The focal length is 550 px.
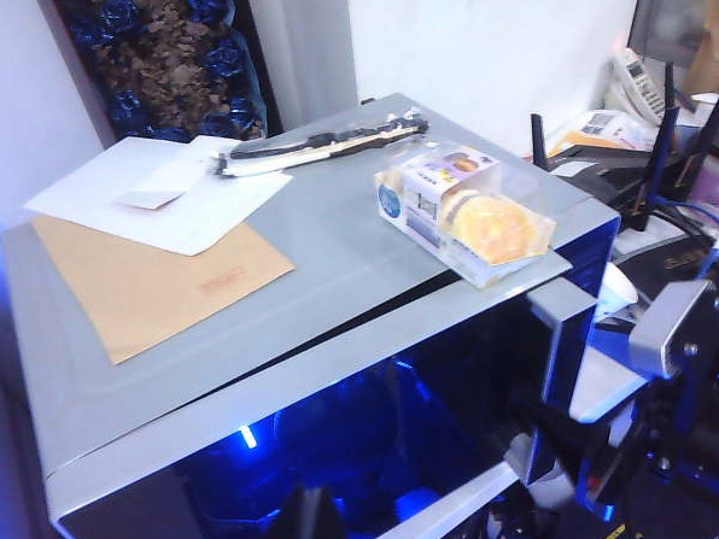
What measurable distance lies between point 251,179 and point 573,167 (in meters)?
0.564

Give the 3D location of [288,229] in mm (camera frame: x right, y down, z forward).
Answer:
(-60, -34, 466)

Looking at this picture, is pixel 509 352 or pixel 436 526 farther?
pixel 436 526

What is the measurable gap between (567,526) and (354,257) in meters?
0.581

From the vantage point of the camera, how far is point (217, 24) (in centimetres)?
68.7

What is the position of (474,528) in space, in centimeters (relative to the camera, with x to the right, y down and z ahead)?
(18.2, 40.9, 86.2)

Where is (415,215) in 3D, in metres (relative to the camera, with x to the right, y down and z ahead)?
(0.042, -0.041, 0.411)

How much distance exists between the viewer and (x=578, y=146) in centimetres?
96.7

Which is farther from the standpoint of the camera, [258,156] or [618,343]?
[258,156]

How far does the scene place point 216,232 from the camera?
46.9 cm

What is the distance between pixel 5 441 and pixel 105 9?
1.846 ft

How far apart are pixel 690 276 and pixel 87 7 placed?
787 millimetres

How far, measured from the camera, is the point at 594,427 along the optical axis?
350mm

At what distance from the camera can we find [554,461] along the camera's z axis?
0.494m

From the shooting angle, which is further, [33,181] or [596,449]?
[33,181]

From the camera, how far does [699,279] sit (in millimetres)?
666

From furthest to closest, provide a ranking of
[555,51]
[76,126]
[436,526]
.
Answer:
[555,51]
[76,126]
[436,526]

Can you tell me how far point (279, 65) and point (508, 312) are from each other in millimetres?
640

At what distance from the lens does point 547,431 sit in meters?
0.390

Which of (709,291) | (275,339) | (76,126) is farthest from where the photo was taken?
(76,126)

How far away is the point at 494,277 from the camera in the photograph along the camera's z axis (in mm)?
390

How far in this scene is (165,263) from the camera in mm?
444

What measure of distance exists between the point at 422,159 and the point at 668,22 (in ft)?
3.362
